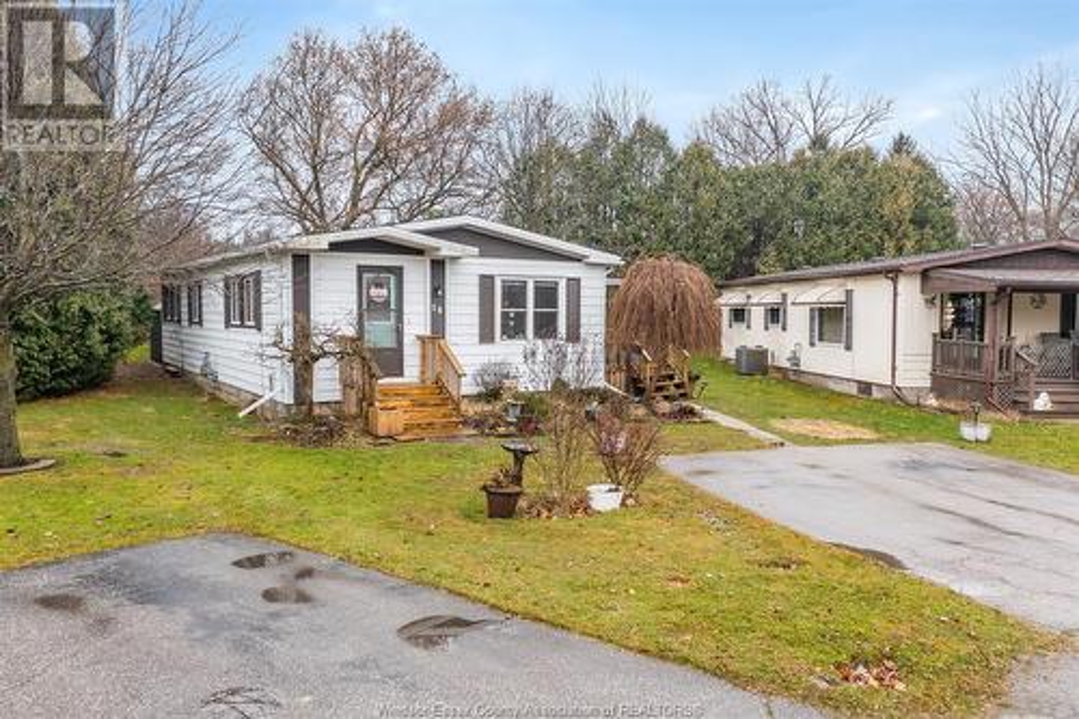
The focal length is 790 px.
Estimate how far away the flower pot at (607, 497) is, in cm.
801.6
